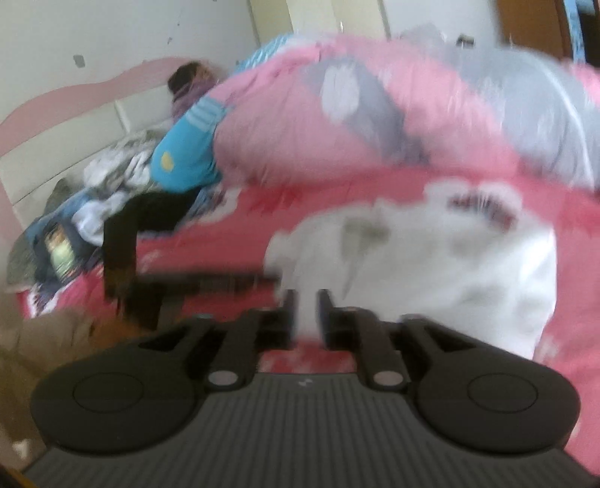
Prompt: How far back from the lens is the point at (394, 99)? Give it in metres. A rough figure will do. Just the number.
Response: 0.45

Prompt: What's the distance to the point at (238, 167) from the camera position? Give it in metres. A rough figure will do. Just the number.
Response: 0.63

Prompt: From this vantage point, how far off is the point at (235, 132)? Give it in metres. A rough figure will do. Just the number.
Response: 0.57

Prompt: camera to the point at (174, 234) distance pls
Give it in metres. A rough figure will do. Just the number.
Response: 0.54

